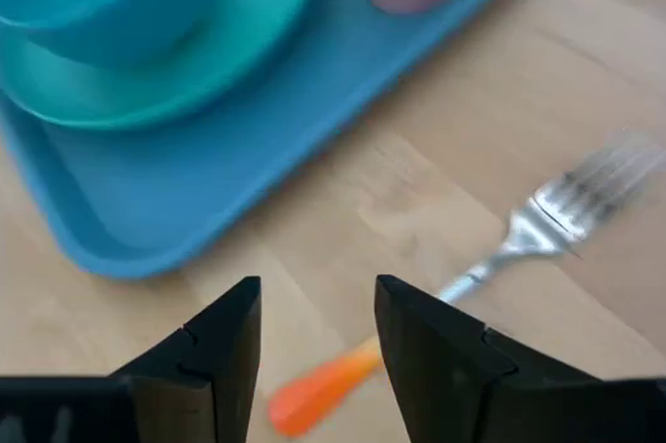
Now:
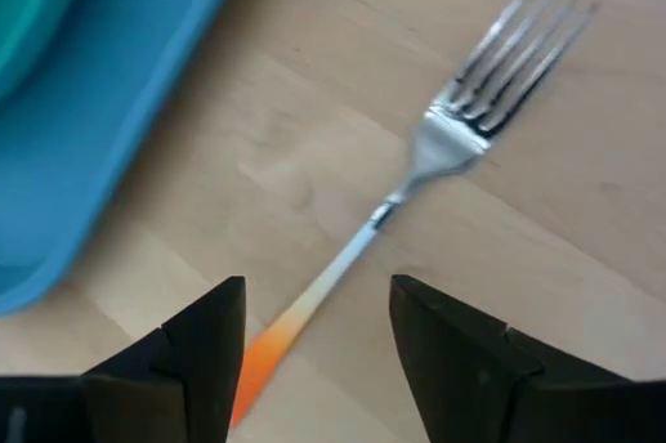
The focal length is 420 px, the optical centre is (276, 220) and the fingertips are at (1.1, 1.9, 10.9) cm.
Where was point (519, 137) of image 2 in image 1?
[604, 241]
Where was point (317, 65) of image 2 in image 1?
[440, 152]
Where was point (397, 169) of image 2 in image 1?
[493, 242]
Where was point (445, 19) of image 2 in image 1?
[549, 143]
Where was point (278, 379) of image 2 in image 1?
[349, 405]
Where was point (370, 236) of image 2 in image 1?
[463, 291]
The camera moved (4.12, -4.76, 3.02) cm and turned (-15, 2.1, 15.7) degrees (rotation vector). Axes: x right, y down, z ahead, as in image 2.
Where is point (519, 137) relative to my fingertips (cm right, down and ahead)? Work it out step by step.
In image 1: (604, 241)
Lens distortion: small
With the camera's turn undone = (604, 241) rotated by (15, -2.1, -15.7) degrees = (574, 41)
Disparity in y = 41 - 137 = -96 px
Pixels from centre = 41 - 220 = -179 px
Depth = (focal length * move down - pixels from centre * move ahead) / disparity = (420 * (-4.76) - (-179) * 3.02) / (-96) = (-1999.2 - (-540.58)) / (-96) = -1458.62 / (-96) = 15.2 cm
Right of the camera = (x - centre x) * depth / focal length = (519 - 276) * 15.2 / 420 = 8.8 cm
Down from the camera = (y - centre y) * depth / focal length = (137 - 220) * 15.2 / 420 = -3.0 cm
Offset = (right, down, depth) - fingertips = (8.8, -3.0, 15.2) - (1.1, 1.9, 10.9) = (7.7, -4.9, 4.3) cm
If I closed now, would that point be between the fingertips? no
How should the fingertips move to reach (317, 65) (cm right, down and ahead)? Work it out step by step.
In image 1: (440, 152)
Lens distortion: small
With the camera's turn undone = (440, 152) rotated by (15, -2.1, -15.7) degrees = (395, -11)
Disparity in x = 395 - 317 = 78 px
Pixels from centre = 395 - 276 = 119 px
Depth = (focal length * move right - pixels from centre * move ahead) / disparity = (420 * 4.12 - 119 * 3.02) / 78 = (1730.4 - 359.38) / 78 = 1371.02 / 78 = 17.6 cm
Right of the camera = (x - centre x) * depth / focal length = (317 - 276) * 17.6 / 420 = 1.7 cm
Down from the camera = (y - centre y) * depth / focal length = (65 - 220) * 17.6 / 420 = -6.5 cm
Offset = (right, down, depth) - fingertips = (1.7, -6.5, 17.6) - (1.1, 1.9, 10.9) = (0.6, -8.4, 6.7) cm
If I closed now, would that point be between the fingertips? no
